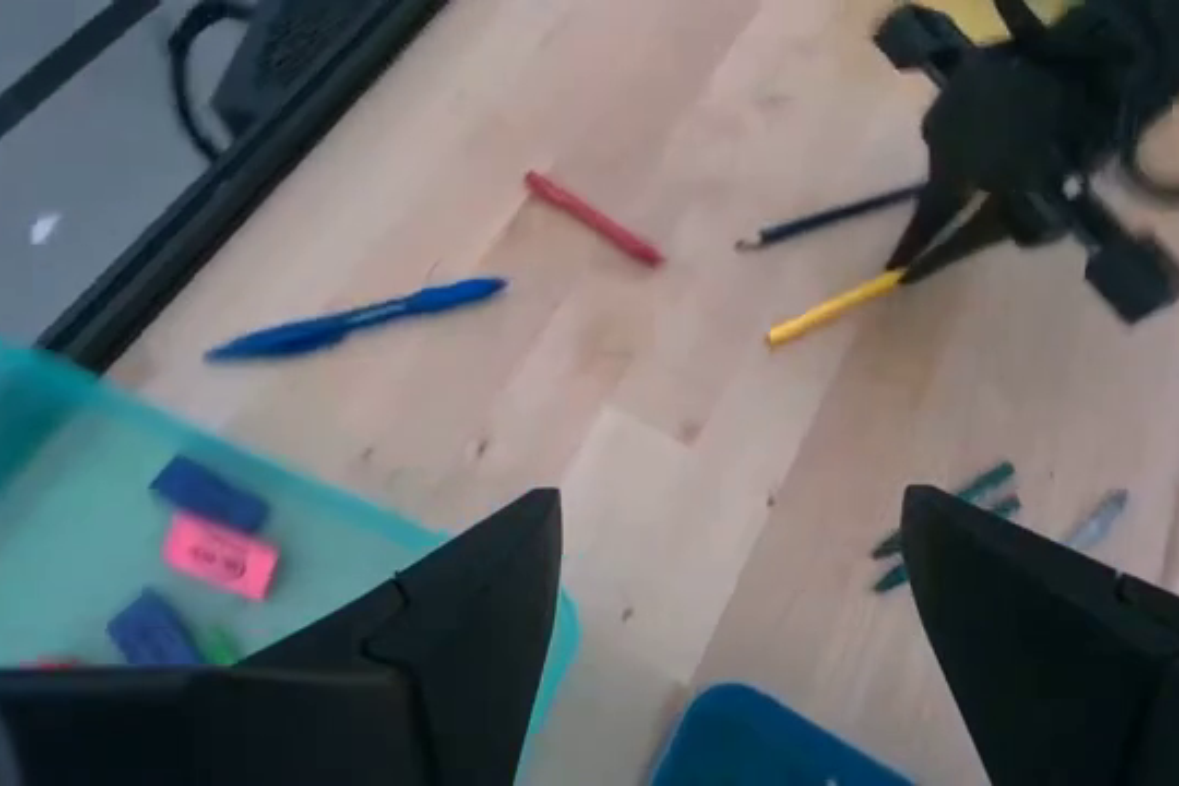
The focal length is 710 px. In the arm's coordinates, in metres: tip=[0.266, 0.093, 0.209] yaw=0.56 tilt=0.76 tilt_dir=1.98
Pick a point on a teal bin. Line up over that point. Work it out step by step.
Teal bin: at (55, 503)
Spot straight below the gripper: (626, 636)
Error right in the picture ≈ -0.247 m
Error up in the picture ≈ 0.050 m
Picture right, in the arm's axes = (cos(yaw), sin(yaw)) = (cos(0.56), sin(0.56)) = (0.847, 0.531)
Picture up, in the arm's axes = (-sin(yaw), cos(yaw)) = (-0.531, 0.847)
Move = error right × picture right + error up × picture up = -0.247 × (0.847, 0.531) + 0.050 × (-0.531, 0.847) = (-0.236, -0.089) m
Goal = tip + move = (0.266, 0.093) + (-0.236, -0.089) = (0.030, 0.004) m
Length of the move = √((-0.236)² + (-0.089)²) = 0.252 m
Lined up before the move (within 0.02 m)? 0.252 ≥ 0.02, so no
